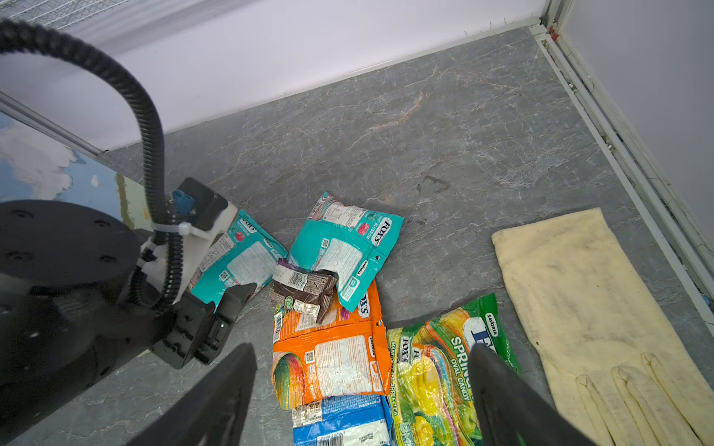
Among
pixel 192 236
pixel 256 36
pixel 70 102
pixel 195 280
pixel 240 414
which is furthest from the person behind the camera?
pixel 70 102

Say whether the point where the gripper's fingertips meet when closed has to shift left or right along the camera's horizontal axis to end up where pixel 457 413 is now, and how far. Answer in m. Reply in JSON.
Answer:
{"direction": "right", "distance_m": 0.097}

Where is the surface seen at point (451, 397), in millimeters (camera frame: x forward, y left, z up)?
(254, -92, -174)

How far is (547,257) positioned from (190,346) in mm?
393

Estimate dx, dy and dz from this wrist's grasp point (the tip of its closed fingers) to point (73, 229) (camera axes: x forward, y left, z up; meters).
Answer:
(0.035, 0.147, 0.043)

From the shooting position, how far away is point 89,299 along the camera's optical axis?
0.117 metres

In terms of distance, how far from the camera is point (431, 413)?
260 mm

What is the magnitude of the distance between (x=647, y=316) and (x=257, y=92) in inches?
29.61

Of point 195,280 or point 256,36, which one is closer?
point 195,280

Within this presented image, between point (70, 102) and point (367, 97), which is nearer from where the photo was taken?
point (367, 97)

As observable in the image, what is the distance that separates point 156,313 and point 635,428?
1.408 ft

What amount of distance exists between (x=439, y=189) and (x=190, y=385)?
1.507 ft

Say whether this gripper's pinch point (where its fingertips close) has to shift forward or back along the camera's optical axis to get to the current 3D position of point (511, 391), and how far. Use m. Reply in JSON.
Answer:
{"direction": "back", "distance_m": 0.026}

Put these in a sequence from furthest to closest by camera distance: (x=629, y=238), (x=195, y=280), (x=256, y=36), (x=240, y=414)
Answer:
(x=256, y=36) → (x=195, y=280) → (x=629, y=238) → (x=240, y=414)

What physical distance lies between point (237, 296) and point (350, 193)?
237mm

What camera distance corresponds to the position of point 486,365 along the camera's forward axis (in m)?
0.080

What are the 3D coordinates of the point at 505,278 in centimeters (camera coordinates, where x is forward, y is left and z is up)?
(30.6, -17.6, -7.3)

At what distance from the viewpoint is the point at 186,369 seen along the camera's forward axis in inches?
14.87

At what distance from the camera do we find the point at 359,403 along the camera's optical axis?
0.289 m

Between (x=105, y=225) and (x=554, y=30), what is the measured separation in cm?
73.1

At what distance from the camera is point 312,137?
507 millimetres

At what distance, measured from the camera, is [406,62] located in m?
0.528

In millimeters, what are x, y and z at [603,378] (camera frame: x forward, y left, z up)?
(250, -243, -154)

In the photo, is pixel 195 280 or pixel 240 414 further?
pixel 195 280

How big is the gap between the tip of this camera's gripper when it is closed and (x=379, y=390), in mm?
230

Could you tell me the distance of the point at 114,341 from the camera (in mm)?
170

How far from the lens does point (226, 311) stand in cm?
24.1
